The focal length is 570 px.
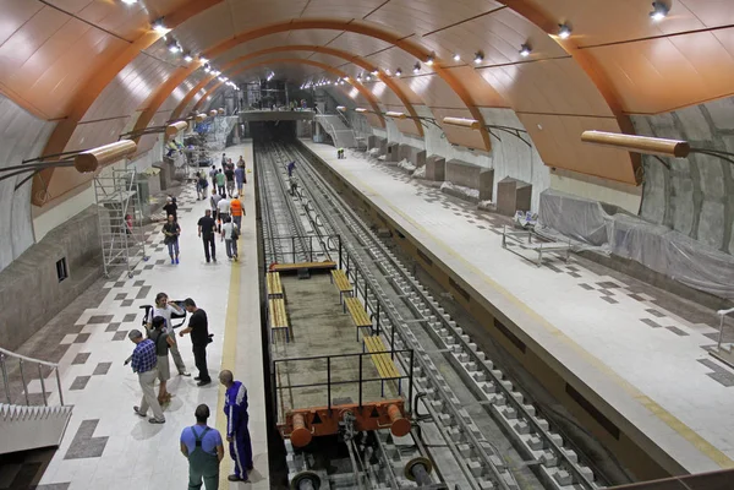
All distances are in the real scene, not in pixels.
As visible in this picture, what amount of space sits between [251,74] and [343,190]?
19.8 metres

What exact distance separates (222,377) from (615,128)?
978 centimetres

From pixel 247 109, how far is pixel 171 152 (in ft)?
86.7

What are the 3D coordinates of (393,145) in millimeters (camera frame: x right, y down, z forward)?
(1578, -5981, 33938)

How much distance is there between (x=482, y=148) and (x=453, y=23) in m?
7.67

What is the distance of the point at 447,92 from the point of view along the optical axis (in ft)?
67.9

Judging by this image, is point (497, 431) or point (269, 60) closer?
point (497, 431)

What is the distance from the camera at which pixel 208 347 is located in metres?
8.81

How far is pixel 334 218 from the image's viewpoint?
73.3 ft

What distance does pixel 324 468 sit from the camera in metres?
7.27

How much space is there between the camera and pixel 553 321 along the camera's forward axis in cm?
983

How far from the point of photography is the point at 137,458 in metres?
6.16

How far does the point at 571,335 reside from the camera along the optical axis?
9.30 metres

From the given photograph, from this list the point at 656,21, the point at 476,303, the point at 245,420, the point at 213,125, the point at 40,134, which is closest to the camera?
the point at 245,420

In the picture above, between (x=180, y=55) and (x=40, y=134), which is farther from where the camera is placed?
(x=180, y=55)

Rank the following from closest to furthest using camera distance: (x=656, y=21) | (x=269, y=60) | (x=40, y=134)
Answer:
(x=656, y=21), (x=40, y=134), (x=269, y=60)

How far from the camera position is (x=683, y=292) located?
1088 cm

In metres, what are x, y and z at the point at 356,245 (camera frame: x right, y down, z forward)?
(-0.34, 0.02, 18.64)

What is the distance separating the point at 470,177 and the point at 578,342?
1382 cm

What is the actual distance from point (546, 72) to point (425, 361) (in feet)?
23.2

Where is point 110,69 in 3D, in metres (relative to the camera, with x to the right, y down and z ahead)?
(-4.76, -3.26, 10.51)

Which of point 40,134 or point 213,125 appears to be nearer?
point 40,134

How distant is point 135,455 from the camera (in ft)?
20.4
